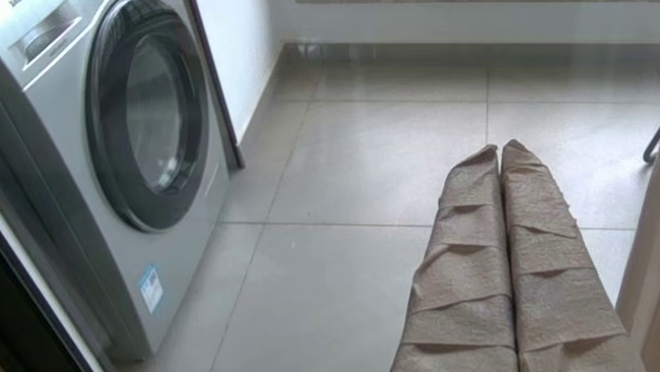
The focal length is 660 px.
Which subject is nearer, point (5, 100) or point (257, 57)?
point (5, 100)

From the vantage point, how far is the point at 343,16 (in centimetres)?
208.4

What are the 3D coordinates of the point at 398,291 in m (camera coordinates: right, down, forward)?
(0.158, 0.237, 1.459)

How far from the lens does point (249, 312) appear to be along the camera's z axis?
4.928 feet

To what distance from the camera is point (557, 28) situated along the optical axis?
1.93 metres

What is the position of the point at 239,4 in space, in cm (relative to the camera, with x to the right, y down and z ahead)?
(-23.2, -48.5, 185.7)

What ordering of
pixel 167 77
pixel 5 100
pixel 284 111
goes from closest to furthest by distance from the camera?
pixel 5 100 → pixel 167 77 → pixel 284 111

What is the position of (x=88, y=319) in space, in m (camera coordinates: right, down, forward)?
(-0.448, 0.257, 1.346)

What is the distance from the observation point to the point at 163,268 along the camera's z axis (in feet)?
4.66

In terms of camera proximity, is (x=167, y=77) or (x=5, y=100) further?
(x=167, y=77)

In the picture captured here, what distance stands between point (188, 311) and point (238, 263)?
155 mm

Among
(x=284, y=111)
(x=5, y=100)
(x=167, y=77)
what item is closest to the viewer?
(x=5, y=100)

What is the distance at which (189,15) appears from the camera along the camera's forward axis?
155.4cm

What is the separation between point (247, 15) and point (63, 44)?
0.86 meters

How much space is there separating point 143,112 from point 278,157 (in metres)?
0.55

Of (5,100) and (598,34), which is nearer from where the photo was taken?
(5,100)

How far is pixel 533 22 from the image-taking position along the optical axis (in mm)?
1930

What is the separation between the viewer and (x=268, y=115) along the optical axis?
1.99m

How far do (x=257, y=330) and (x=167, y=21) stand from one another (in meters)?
0.67

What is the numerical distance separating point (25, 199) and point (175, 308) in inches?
17.43

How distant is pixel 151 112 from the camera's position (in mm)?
1384

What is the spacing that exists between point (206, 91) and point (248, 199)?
0.32 meters

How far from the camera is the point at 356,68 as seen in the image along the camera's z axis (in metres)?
2.09
